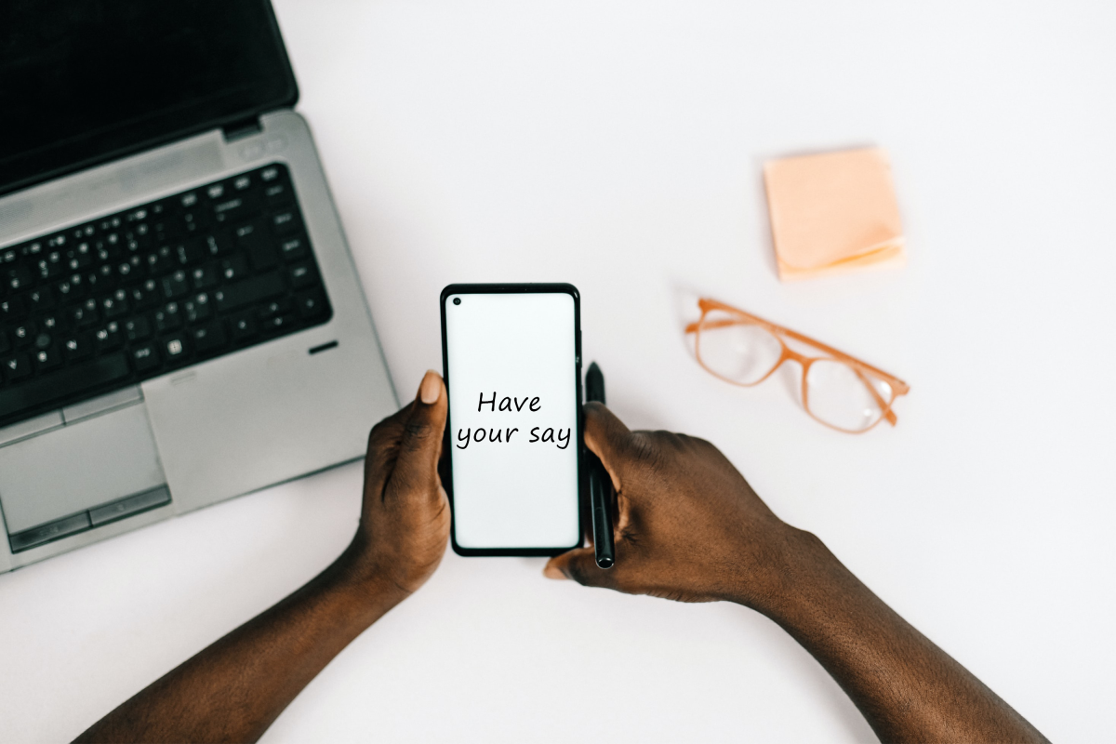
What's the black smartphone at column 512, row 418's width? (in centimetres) 7.2
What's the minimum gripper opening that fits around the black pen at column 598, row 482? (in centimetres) 1.2
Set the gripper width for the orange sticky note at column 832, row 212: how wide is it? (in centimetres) 7.8
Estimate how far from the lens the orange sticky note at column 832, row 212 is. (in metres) 0.516
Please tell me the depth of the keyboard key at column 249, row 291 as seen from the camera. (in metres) 0.483
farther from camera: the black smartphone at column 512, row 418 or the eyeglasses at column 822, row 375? eyeglasses
